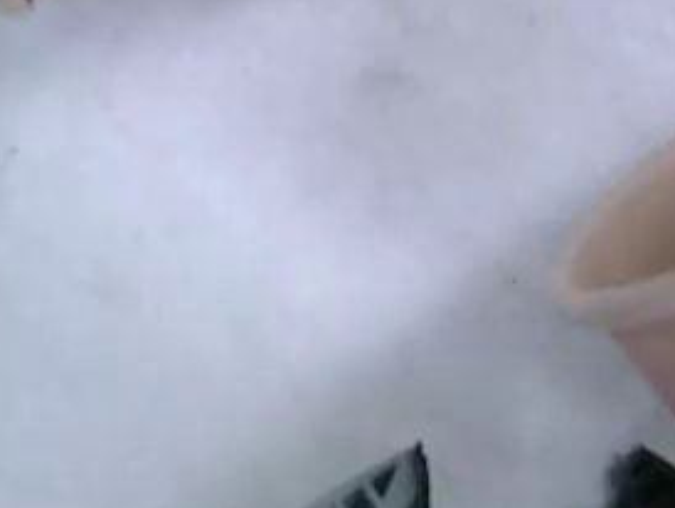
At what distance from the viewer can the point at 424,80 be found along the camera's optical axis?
0.157 meters

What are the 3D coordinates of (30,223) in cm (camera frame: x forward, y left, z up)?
(15.6, 4.0, 0.4)

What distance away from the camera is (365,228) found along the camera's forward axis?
15.3cm

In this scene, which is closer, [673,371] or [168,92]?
[673,371]

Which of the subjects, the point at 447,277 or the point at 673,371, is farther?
the point at 447,277

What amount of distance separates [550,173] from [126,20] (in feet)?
0.207

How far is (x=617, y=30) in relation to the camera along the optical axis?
0.157 metres

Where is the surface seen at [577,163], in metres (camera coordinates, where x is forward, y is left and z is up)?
(0.152, -0.033, 0.013)

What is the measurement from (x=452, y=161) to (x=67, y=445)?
2.46 inches

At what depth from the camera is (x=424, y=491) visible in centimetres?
12.6

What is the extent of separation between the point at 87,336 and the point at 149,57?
4.0 cm

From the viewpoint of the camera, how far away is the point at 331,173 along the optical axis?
15.5 cm

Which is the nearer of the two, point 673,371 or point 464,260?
point 673,371

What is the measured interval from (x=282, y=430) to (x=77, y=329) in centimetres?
3.0

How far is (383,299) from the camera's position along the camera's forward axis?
15.0cm

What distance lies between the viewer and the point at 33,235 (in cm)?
15.5

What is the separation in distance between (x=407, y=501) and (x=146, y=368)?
4.5 centimetres

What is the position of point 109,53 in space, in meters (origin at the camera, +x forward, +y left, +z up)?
(0.161, 0.031, 0.028)

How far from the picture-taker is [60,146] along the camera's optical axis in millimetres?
158

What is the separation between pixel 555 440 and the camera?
0.144 m

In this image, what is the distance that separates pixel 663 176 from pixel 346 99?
0.149ft
